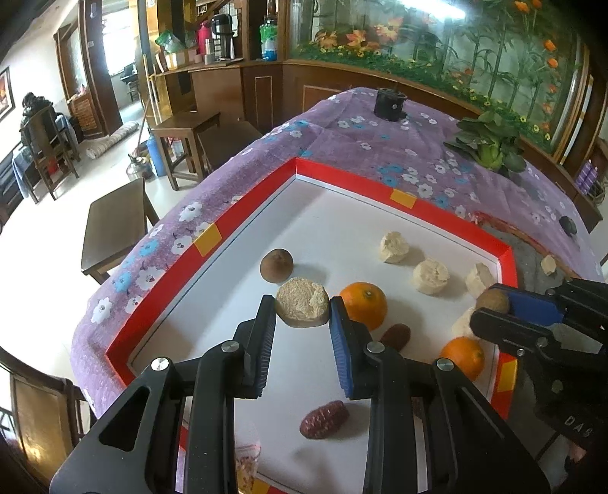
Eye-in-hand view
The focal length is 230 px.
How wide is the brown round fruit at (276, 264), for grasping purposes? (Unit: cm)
approximately 2.4 cm
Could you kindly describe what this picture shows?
A black gripper holds a round beige piece above a white board with a red border, where fruits and other small food items lie, on a table with a purple flowered cloth in a room with wooden stools.
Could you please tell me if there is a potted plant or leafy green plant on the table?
Yes, there is.
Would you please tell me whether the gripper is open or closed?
The gripper is partly open, with its jaws closed around a round beige piece.
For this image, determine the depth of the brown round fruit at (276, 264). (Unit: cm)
approximately 16.2 cm
